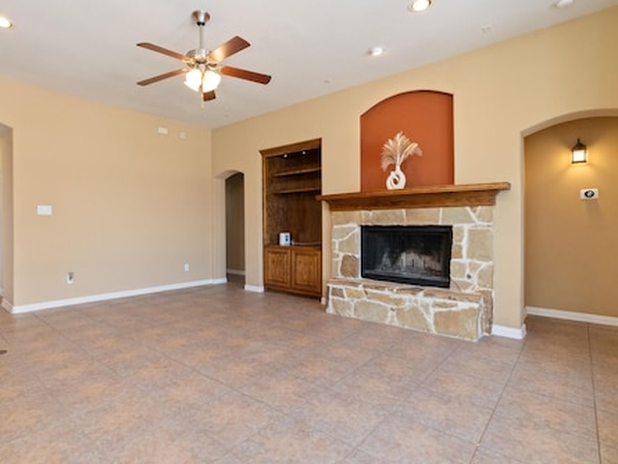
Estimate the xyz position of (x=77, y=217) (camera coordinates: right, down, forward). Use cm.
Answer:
(-368, -23, 513)

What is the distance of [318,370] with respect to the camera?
10.0 feet

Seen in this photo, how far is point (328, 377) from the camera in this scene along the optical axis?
9.63 feet

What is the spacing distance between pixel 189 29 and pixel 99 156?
3.05 m

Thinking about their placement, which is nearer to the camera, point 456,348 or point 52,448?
point 52,448

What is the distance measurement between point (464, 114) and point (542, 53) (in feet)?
2.79

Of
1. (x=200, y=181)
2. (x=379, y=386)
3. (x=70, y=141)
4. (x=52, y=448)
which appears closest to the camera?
(x=52, y=448)

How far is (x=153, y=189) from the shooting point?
6.20 metres

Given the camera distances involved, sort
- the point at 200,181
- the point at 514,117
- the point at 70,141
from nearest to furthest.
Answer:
the point at 514,117
the point at 70,141
the point at 200,181

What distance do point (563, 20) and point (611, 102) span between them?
0.94 metres

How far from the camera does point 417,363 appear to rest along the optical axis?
3348 mm

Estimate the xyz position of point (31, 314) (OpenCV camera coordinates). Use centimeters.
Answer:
(-386, 115, 439)

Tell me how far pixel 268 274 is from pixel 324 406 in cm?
415

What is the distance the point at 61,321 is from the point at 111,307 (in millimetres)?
824

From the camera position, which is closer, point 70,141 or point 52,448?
point 52,448

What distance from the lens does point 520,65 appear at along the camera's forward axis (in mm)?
4208

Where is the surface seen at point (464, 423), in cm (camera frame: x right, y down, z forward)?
(95, 120, 239)

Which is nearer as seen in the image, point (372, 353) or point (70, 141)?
point (372, 353)

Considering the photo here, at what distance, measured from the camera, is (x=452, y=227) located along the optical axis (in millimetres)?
4571

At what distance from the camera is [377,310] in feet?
15.2

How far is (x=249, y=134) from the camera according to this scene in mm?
6587

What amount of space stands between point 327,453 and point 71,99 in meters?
5.84

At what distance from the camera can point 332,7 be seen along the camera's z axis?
338cm
